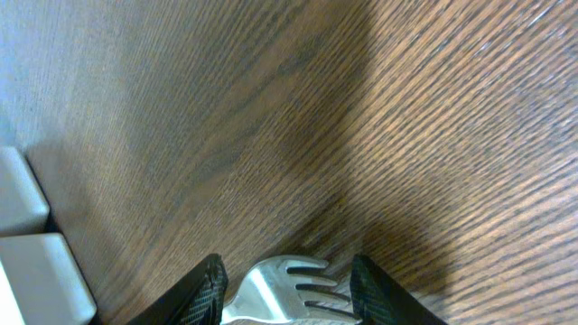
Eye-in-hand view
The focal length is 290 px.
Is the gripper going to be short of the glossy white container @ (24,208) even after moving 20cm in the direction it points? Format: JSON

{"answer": false}

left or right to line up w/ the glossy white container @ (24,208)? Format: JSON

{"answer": "left"}

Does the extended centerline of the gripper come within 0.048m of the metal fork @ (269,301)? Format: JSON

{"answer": true}

